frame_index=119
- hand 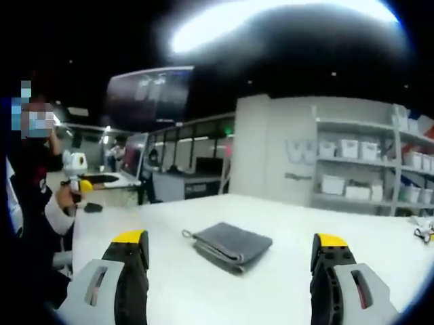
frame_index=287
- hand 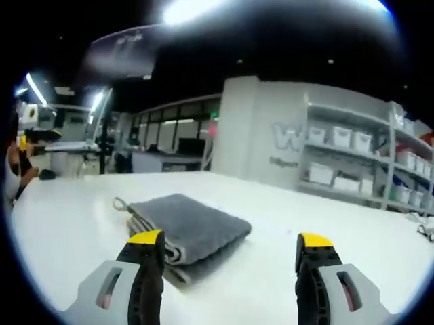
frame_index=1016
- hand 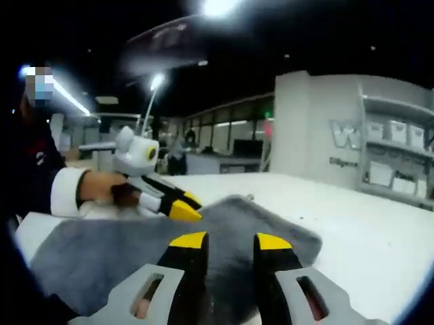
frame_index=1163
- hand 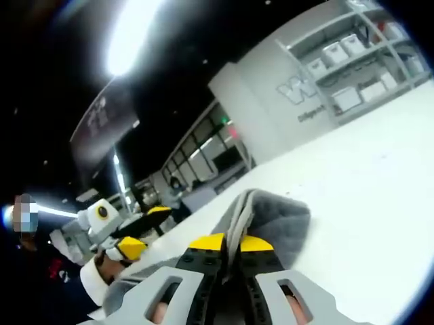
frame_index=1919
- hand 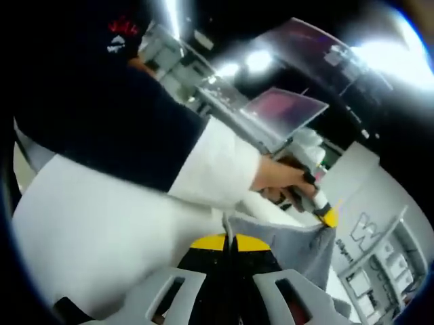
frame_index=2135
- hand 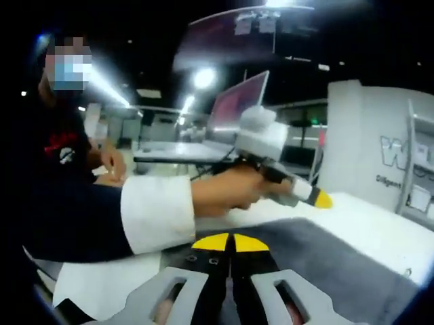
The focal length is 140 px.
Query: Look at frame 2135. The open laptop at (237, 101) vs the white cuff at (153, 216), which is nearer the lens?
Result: white cuff
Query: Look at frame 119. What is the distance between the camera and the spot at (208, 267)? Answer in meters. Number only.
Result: 0.29
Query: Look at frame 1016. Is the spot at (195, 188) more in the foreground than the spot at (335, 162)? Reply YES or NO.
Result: YES
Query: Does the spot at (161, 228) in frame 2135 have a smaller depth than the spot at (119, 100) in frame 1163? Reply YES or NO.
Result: YES
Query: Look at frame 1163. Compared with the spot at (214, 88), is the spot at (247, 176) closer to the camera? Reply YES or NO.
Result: YES
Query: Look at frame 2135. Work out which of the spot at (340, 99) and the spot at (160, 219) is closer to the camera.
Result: spot at (160, 219)
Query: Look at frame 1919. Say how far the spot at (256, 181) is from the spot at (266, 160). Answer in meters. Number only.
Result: 0.04
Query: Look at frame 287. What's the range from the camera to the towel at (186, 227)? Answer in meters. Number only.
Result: 0.19
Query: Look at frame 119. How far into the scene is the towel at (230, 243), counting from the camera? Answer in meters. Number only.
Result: 0.34
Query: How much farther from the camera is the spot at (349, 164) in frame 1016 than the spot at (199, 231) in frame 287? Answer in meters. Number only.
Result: 1.52
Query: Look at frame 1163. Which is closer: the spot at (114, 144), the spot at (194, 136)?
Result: spot at (114, 144)
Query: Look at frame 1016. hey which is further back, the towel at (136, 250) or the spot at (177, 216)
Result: spot at (177, 216)
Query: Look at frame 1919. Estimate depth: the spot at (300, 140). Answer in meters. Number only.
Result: 0.24
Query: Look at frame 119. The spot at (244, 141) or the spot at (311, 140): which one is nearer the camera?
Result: spot at (311, 140)
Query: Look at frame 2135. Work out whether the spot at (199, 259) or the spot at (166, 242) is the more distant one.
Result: spot at (166, 242)
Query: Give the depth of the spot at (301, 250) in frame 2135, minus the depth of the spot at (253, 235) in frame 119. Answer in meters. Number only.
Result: -0.19
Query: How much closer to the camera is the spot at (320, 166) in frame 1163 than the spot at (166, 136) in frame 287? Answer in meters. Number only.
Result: 4.10
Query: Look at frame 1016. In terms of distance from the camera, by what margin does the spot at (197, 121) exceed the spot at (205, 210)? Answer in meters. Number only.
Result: 4.94
